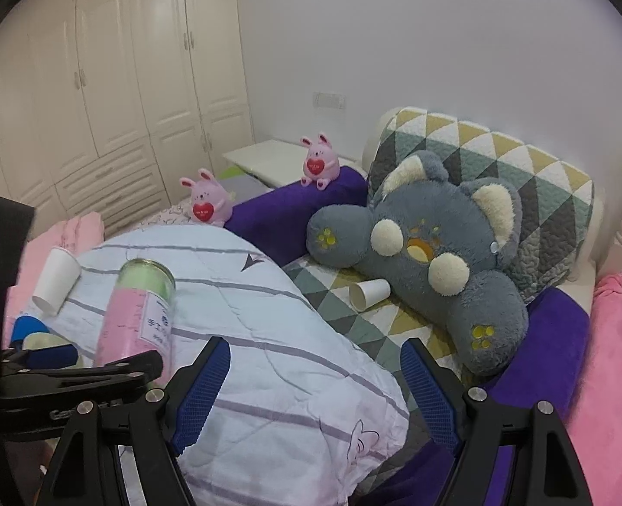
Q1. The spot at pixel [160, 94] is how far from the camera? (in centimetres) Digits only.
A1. 138.6

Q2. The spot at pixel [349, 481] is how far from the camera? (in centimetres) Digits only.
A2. 17.8

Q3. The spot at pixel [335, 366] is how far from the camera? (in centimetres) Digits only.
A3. 21.2

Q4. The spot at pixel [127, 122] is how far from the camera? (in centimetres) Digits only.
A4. 134.1

